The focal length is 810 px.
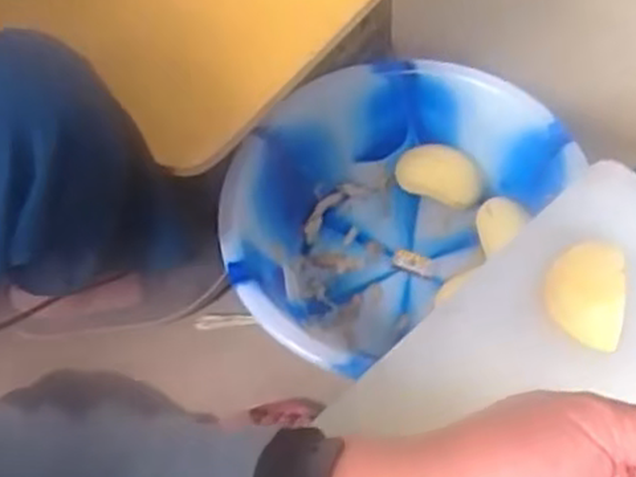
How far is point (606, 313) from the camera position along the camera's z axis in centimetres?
53.9

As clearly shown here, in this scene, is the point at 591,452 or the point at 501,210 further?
the point at 501,210

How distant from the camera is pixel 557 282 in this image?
55.5 centimetres

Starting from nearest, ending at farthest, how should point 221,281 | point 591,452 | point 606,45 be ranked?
1. point 591,452
2. point 221,281
3. point 606,45

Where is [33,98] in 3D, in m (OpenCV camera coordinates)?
(-0.164, -0.082, 0.503)

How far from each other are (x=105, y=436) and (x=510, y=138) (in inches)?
26.77

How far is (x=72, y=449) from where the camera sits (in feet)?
0.91

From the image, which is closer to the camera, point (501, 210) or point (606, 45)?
point (501, 210)

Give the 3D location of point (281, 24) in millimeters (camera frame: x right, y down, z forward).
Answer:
(-35, -219, 842)

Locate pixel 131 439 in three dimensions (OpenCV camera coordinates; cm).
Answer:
(-6.0, 6.6, 27.3)

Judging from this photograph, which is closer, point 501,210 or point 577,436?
point 577,436

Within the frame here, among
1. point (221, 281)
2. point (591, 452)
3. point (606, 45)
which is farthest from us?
point (606, 45)

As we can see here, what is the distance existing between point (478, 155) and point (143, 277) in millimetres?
387

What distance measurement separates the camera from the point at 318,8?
830 mm

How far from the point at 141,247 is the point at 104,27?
239 millimetres

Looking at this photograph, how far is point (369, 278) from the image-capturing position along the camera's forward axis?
89.2 centimetres

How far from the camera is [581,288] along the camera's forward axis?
546 mm

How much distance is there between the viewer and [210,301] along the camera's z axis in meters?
0.88

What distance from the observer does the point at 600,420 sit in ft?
0.84

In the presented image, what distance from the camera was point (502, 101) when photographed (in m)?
0.86

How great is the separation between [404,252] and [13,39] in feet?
1.58

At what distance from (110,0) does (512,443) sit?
73.1cm

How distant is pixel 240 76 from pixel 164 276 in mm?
230
